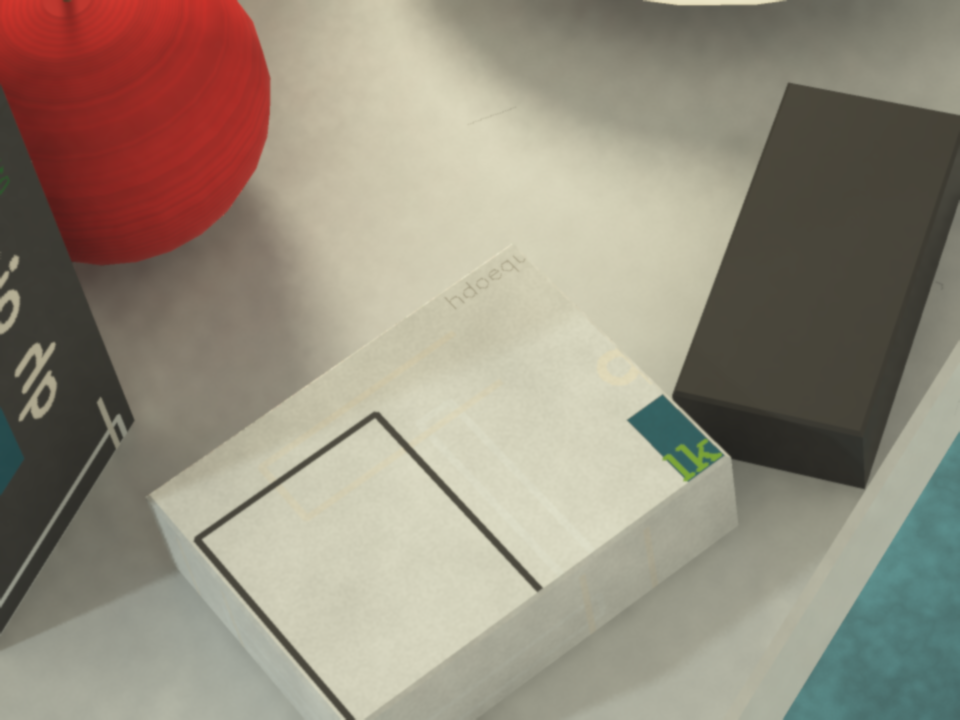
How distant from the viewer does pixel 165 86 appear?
62.5 centimetres

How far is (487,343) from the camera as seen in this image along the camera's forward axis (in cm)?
61.4

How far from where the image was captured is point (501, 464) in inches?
23.54

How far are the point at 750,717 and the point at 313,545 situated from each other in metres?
0.09

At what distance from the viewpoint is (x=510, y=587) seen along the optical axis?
22.92 inches

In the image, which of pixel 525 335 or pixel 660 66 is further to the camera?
pixel 660 66

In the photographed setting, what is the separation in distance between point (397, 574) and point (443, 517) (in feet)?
0.05

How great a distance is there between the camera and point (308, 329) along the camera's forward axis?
655 mm

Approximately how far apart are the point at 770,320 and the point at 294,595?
11.1 centimetres

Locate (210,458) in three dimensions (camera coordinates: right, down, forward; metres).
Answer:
(-0.053, 0.019, 0.607)

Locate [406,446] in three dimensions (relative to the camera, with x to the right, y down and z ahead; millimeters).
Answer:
(-14, 17, 603)

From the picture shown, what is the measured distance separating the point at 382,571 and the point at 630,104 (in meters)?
0.14

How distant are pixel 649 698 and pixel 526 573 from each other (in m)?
0.04

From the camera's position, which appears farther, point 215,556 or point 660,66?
point 660,66

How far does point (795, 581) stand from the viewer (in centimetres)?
60.6

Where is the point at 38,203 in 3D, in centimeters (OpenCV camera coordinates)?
(-8.3, -3.0, 58.1)

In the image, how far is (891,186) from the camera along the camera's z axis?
63.1 centimetres

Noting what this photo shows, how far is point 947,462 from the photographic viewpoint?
1446 mm

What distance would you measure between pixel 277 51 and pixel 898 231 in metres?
0.16

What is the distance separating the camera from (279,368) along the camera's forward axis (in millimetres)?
650
